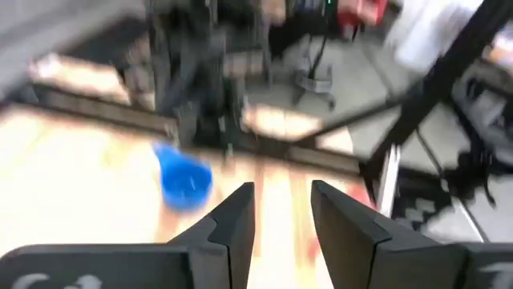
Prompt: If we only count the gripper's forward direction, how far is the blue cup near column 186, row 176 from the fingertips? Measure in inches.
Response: 11.4 inches.

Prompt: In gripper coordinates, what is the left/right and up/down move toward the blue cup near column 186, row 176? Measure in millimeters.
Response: 131 millimeters left, then 137 millimeters down.

